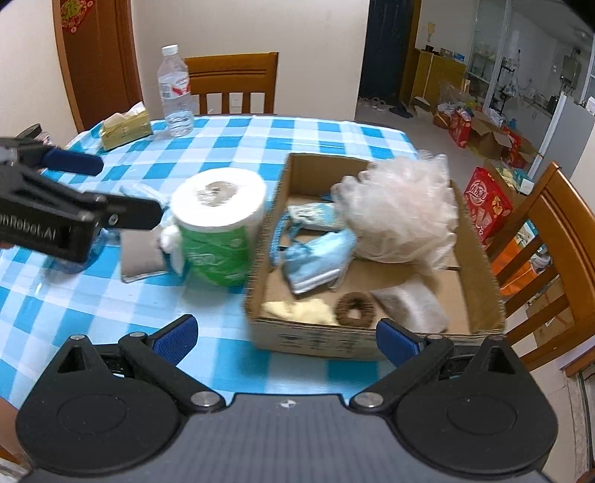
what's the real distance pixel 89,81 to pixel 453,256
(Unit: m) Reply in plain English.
The distance is about 2.530 m.

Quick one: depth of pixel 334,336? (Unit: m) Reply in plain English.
Approximately 0.215 m.

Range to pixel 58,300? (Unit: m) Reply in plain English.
The camera is 0.277 m from pixel 58,300.

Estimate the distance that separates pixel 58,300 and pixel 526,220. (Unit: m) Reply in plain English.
My estimate is 0.939 m.

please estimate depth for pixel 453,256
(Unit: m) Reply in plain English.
The depth is 0.326 m.

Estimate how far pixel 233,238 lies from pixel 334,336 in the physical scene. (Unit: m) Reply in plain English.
0.125 m or so.

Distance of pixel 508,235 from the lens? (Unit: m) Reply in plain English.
Its depth is about 0.544 m.

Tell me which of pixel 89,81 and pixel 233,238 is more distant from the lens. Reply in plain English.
Pixel 89,81 is farther.

